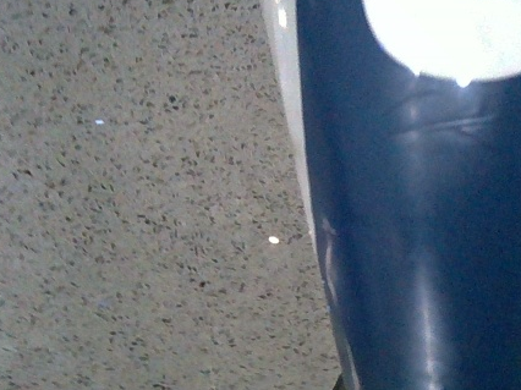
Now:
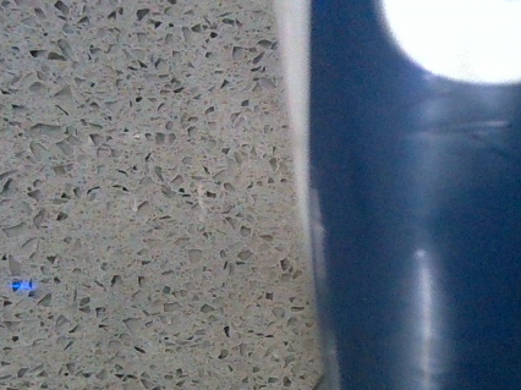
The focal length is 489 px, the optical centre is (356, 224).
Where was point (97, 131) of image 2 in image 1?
[217, 68]
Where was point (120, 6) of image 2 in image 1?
[214, 3]
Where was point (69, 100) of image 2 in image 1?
[201, 55]
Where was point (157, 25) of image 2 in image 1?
[233, 8]
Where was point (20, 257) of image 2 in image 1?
[196, 137]
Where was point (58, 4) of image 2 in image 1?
[186, 9]
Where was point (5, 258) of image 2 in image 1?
[190, 139]
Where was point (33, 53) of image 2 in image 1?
[181, 35]
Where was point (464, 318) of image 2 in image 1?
on the gripper
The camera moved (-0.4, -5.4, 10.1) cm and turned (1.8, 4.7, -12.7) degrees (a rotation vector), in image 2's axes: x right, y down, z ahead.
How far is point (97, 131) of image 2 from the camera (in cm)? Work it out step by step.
Match in image 1: (217, 68)
Lens distortion: small
Without the rotation = (217, 68) rotated by (-1.8, -4.7, 12.7) degrees = (212, 50)
Shift in x = 212 - 97 = 115 px
Pixels from centre = 212 - 356 = -144 px
Depth = (focal length · move right - pixels from centre · move ahead) / shift = (489 · (-0.4) - (-144) · 10.1) / 115 = (-195.6 - (-1454.4)) / 115 = 1258.8 / 115 = 10.9 cm
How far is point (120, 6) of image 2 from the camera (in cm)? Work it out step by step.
Match in image 1: (214, 3)
Lens distortion: small
Without the rotation = (214, 3) rotated by (-1.8, -4.7, 12.7) degrees = (224, -14)
Shift in x = 224 - 120 = 104 px
Pixels from centre = 224 - 356 = -132 px
Depth = (focal length · move right - pixels from centre · move ahead) / shift = (489 · (-0.4) - (-132) · 10.1) / 104 = (-195.6 - (-1333.2)) / 104 = 1137.6 / 104 = 10.9 cm
